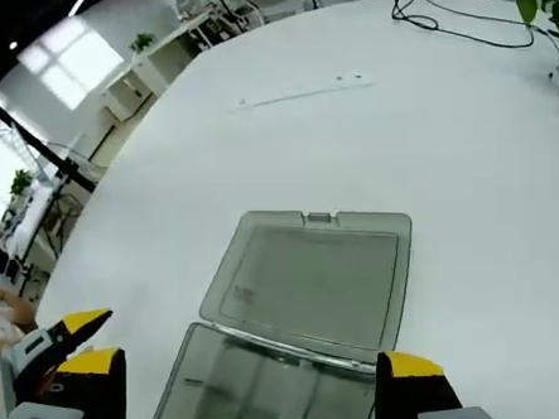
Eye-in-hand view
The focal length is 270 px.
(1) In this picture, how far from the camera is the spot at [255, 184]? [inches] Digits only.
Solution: 13.3
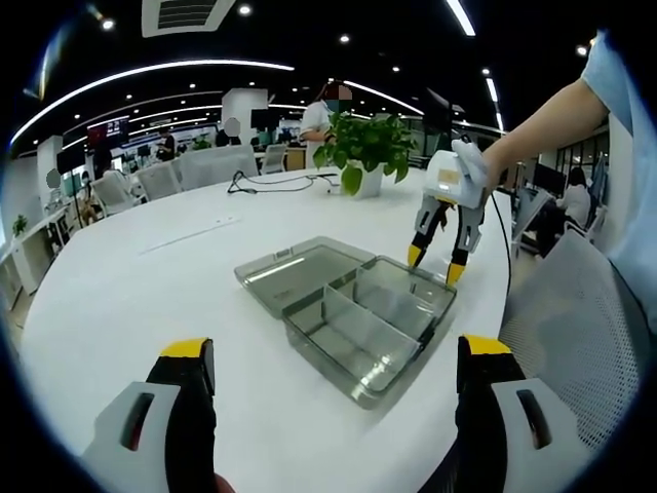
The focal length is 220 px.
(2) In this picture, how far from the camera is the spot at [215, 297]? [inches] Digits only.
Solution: 10.2
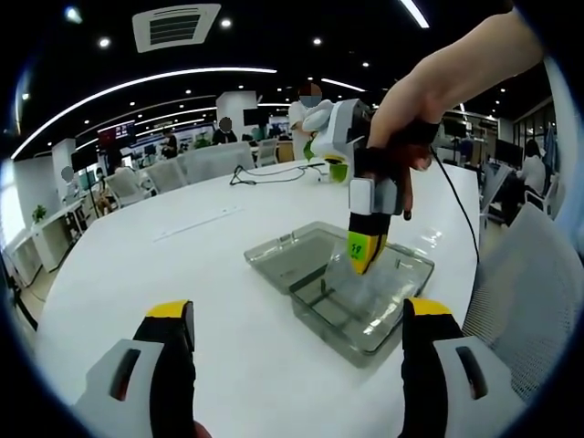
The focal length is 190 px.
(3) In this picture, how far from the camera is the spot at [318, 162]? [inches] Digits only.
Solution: 46.2
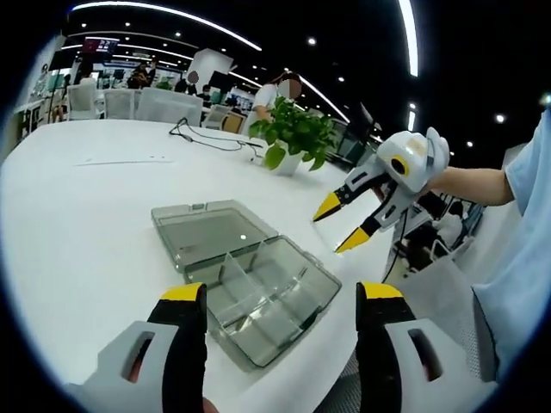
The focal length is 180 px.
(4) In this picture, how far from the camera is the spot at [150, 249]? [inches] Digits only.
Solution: 7.4
